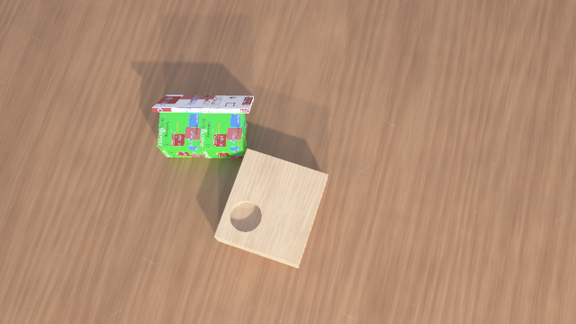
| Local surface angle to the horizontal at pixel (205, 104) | 53° |
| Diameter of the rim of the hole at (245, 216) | 4.0 centimeters |
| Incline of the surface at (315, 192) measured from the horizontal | 0° |
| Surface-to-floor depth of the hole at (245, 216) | 1.4 centimeters |
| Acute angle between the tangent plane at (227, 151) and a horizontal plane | 90° |
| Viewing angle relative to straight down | 16° |
